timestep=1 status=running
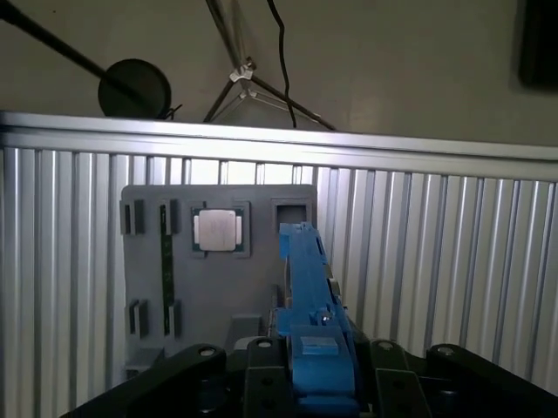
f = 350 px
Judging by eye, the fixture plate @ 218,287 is 37 cm from the camera.
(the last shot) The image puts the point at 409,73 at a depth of 113 cm.
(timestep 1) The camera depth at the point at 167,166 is 37 cm.
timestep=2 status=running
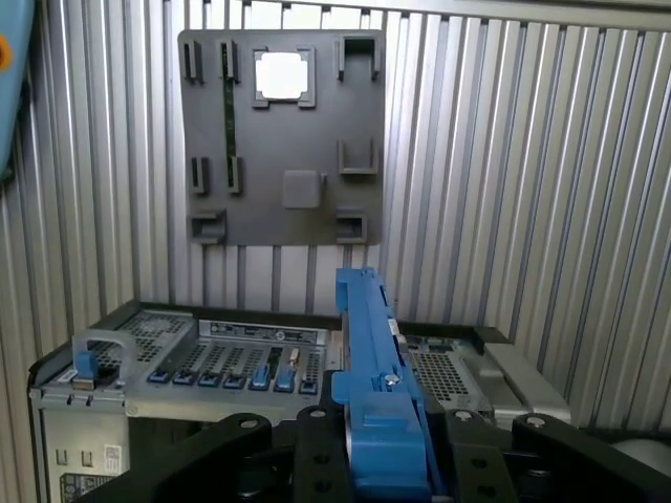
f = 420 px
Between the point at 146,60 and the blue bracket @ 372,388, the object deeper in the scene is the point at 146,60.
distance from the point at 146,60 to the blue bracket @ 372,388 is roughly 43 cm
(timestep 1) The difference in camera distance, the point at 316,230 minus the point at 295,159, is -13 cm.
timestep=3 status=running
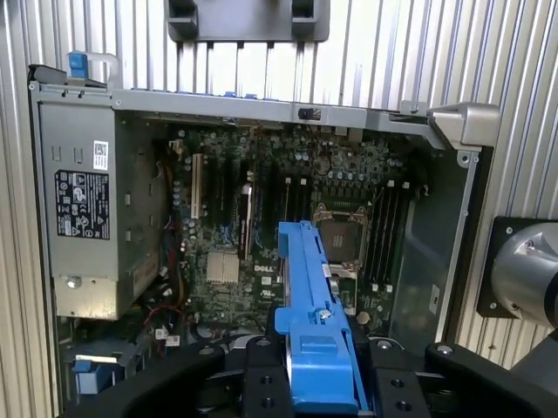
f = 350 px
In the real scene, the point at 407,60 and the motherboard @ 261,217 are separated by 29 cm, point to point.
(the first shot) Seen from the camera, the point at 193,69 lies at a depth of 111 cm.
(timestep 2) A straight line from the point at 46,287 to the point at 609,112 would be 65 cm long.
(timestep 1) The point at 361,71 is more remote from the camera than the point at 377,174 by 75 cm.
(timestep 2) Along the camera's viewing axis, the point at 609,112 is 44 cm out.
